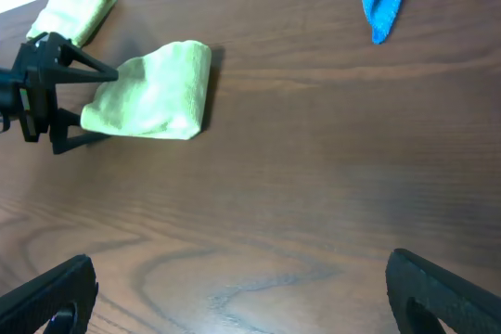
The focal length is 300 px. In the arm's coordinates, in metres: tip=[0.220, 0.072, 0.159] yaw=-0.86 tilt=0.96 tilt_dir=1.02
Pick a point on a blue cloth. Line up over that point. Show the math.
Blue cloth: pixel (379, 18)
Where the gripper would land: (321, 300)
Error right in the picture ≈ 0.091 m
Error up in the picture ≈ 0.253 m
Picture right, in the arm's axes = (cos(yaw), sin(yaw)) = (cos(-0.86), sin(-0.86)) = (0.652, -0.758)
Picture up, in the arm's axes = (-sin(yaw), cos(yaw)) = (0.758, 0.652)
Move = error right × picture right + error up × picture up = 0.091 × (0.652, -0.758) + 0.253 × (0.758, 0.652) = (0.251, 0.096) m
New position = tip + move = (0.220, 0.072) + (0.251, 0.096) = (0.471, 0.168) m
Length of the move = √(0.251² + 0.096²) = 0.269 m
Lined up to begin with (within 0.02 m)? 0.269 ≥ 0.02, so no
